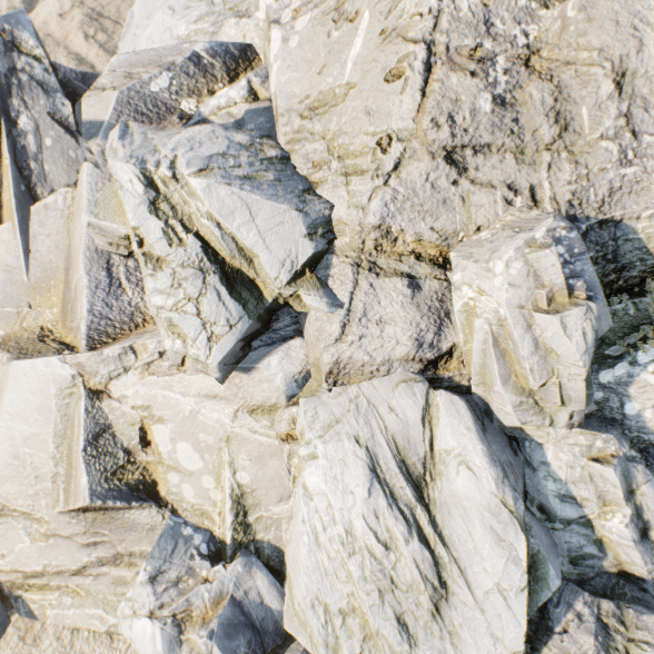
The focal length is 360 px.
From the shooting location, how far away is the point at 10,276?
1003 centimetres

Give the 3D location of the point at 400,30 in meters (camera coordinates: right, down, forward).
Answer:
(1.60, -6.40, 7.53)

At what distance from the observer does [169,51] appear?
9730mm

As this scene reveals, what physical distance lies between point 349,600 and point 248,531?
2978 mm

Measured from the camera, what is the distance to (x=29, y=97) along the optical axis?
9572 mm

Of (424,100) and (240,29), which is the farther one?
(240,29)

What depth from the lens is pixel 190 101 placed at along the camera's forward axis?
9.57m

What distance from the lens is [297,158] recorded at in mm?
8541

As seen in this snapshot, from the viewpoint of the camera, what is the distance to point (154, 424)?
909cm

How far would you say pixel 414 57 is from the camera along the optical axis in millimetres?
7389

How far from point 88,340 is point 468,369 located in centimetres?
944

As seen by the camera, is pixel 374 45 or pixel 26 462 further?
pixel 26 462

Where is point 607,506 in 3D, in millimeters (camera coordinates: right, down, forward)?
(5537, 3532, 7011)

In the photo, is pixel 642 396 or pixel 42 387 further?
pixel 42 387

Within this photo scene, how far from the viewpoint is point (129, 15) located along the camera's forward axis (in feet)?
53.4

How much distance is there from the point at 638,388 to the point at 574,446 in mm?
1804

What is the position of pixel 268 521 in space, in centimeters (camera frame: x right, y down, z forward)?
(-142, 472, 879)

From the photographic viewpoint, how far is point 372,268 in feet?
25.8

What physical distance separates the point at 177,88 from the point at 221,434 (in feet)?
30.4

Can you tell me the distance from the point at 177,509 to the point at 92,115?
35.2 ft

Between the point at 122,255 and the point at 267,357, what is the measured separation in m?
4.76
